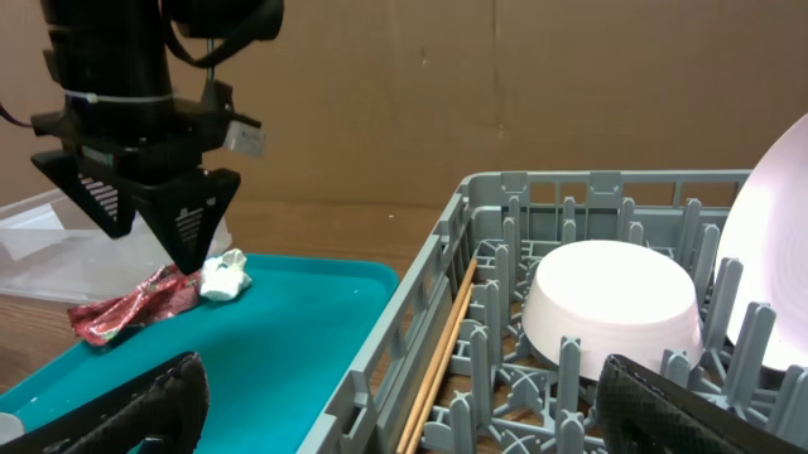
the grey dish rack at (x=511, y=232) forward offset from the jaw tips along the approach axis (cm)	34
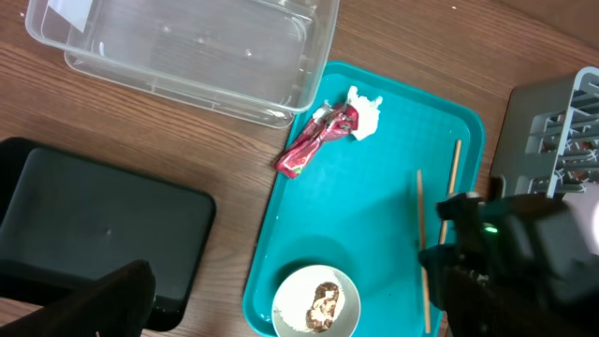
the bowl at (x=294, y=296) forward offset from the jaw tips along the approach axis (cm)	24
